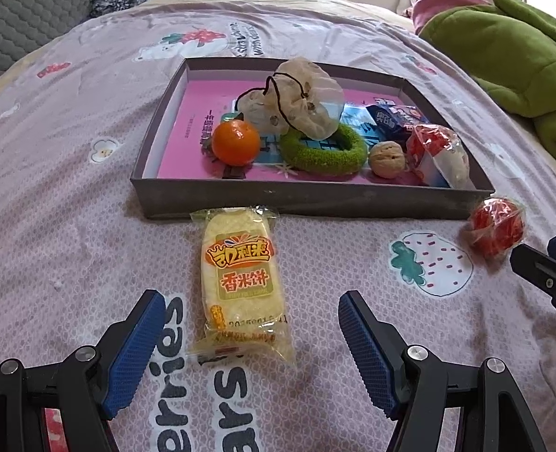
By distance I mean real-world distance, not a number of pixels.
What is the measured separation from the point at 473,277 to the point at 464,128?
26.7cm

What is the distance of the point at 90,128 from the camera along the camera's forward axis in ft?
0.779

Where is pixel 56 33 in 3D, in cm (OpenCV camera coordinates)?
(-71.3, -63.5, 57.7)

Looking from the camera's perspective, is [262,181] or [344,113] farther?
[344,113]

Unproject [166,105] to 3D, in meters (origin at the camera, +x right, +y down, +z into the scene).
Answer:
(-0.104, -0.115, 0.243)

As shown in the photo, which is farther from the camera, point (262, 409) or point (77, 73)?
point (77, 73)

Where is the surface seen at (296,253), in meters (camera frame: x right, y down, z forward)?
(0.012, 0.017, 0.182)

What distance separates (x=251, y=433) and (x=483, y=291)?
180 millimetres

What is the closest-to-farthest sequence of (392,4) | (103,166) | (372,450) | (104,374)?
(104,374) → (372,450) → (103,166) → (392,4)

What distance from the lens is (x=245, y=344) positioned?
124 mm

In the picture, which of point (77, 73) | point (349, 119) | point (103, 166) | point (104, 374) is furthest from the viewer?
point (77, 73)

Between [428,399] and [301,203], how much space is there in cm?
15.1

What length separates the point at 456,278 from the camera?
0.579 feet

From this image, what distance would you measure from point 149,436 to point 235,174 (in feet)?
0.618

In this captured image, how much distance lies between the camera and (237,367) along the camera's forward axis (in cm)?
13.3

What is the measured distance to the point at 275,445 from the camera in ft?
0.346

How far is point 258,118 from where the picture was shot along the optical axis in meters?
0.222

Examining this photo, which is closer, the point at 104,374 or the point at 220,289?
the point at 104,374

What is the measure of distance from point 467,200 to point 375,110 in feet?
0.457

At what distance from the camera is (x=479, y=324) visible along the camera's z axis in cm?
15.3

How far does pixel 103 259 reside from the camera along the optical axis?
0.160m

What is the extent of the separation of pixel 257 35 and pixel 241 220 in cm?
45.6

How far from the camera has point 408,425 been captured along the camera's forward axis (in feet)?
0.169
